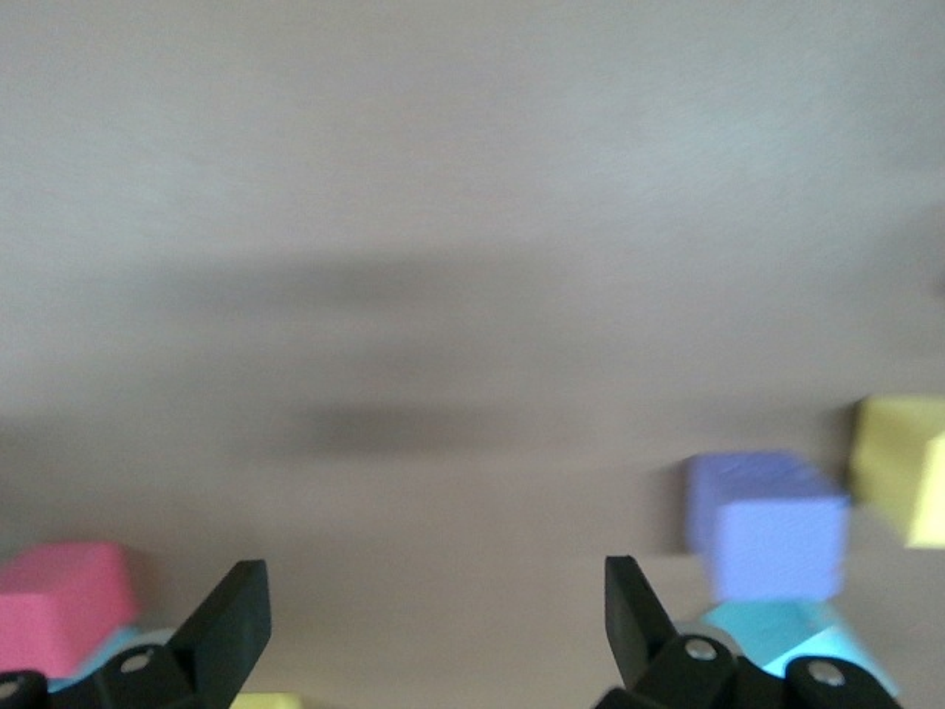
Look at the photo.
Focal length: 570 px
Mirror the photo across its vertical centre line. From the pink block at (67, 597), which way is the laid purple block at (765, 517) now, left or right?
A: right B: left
B
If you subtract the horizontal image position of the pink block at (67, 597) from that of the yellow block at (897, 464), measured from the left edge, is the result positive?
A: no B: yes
B
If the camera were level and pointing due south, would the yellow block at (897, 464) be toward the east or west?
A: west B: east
A
